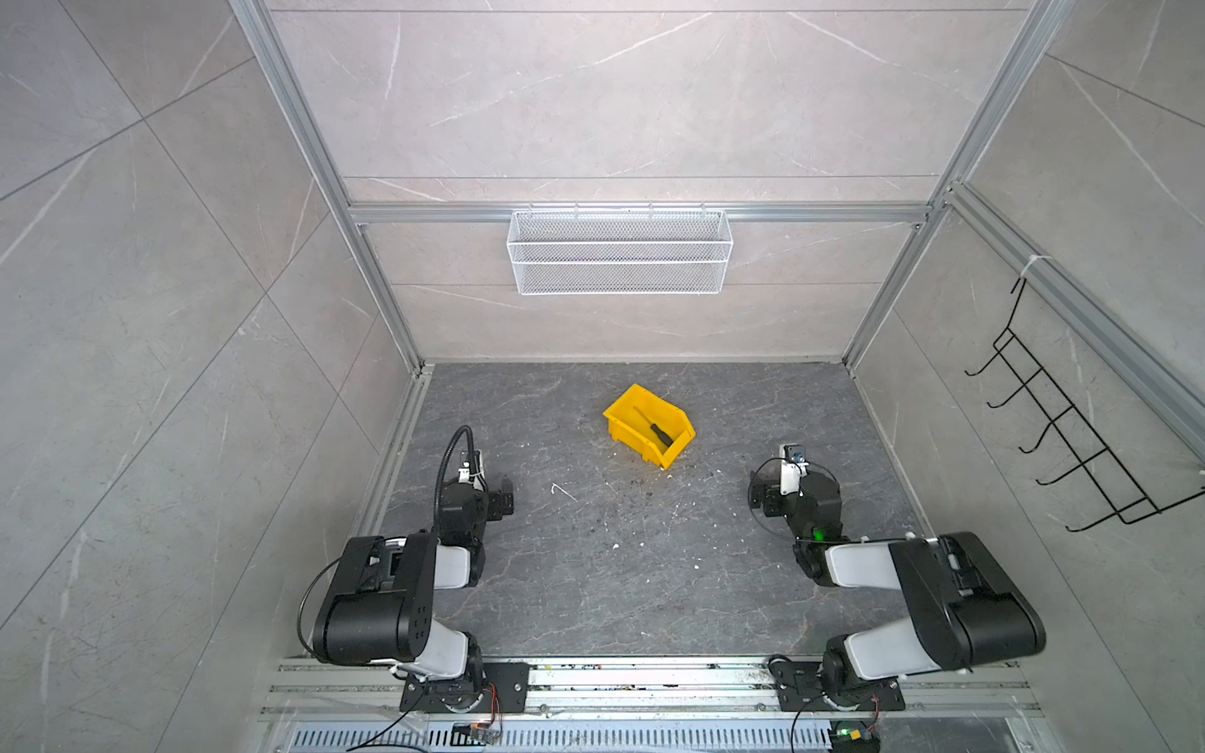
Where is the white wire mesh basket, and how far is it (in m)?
(538, 241), 0.942 m
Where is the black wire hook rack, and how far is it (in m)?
(1128, 503), 0.593 m
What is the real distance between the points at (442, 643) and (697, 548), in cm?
49.9
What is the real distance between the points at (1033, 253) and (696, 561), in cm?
76.0
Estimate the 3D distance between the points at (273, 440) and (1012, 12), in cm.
136.9
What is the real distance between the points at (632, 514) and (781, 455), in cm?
32.1
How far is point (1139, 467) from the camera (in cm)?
60.1
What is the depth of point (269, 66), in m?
0.74
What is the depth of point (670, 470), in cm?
101.0
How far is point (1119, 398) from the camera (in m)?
0.62
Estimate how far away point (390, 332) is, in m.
1.15
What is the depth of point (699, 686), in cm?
76.2
